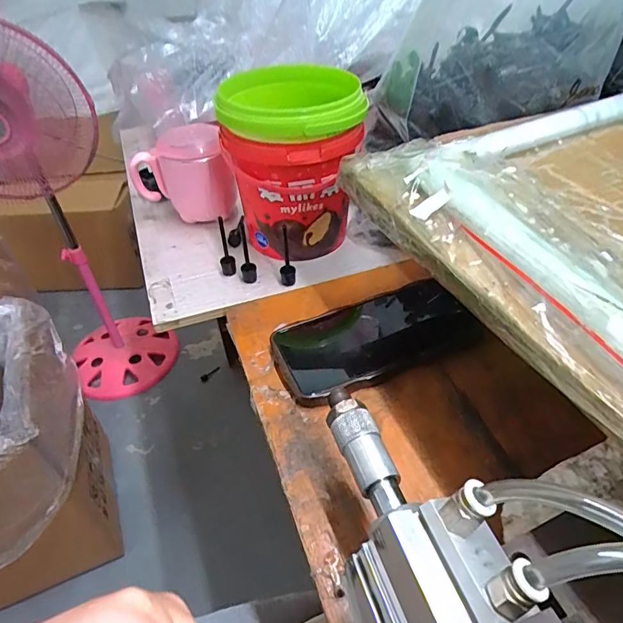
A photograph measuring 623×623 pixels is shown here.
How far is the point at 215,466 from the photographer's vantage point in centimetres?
115.0

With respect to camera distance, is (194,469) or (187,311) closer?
(187,311)

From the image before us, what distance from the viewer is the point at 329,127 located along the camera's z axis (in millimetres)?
389

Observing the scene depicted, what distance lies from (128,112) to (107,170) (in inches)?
36.66

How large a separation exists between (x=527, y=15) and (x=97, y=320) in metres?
1.351

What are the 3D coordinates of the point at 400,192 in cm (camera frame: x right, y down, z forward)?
(5.7, -7.6, 30.1)

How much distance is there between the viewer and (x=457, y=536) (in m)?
0.187

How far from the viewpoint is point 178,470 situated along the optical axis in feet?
3.742

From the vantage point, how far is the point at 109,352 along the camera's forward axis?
1322 millimetres

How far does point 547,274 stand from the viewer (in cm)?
21.8

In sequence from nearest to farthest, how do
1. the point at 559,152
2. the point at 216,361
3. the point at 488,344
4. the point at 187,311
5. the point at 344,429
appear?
the point at 344,429
the point at 559,152
the point at 488,344
the point at 187,311
the point at 216,361

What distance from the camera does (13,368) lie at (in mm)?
736

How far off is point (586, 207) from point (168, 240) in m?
0.399

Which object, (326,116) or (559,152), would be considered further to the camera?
(326,116)

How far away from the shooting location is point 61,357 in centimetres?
82.8

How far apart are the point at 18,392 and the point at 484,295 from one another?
694 millimetres

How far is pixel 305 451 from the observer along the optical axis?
1.055 feet

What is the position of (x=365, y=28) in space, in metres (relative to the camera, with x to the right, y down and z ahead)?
(0.058, -0.302, 0.502)

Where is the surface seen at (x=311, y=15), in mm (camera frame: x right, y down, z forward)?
(0, -302, 479)

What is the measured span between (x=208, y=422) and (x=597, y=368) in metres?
1.110

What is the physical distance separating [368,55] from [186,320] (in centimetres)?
36.0

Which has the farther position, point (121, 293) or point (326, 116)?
point (121, 293)

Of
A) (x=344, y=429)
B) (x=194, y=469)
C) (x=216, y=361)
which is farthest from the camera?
(x=216, y=361)
